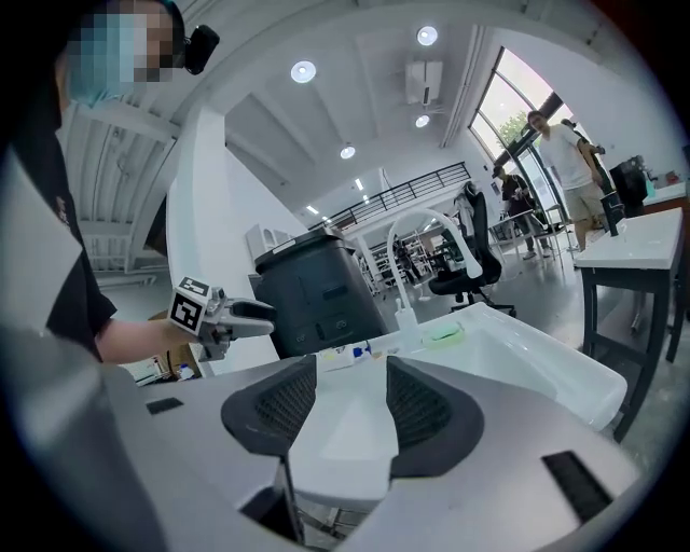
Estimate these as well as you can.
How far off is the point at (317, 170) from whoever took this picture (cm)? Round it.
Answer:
Close to 544 centimetres.
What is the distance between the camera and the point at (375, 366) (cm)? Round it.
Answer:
Roughly 44 centimetres.
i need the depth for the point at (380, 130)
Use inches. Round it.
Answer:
Its depth is about 178 inches.
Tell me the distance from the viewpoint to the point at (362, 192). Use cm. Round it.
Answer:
Roughly 582 centimetres from the viewpoint.
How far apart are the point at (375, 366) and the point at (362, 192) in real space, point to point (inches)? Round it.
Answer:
Best guess: 255 inches.
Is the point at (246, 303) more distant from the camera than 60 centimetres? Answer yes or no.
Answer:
no
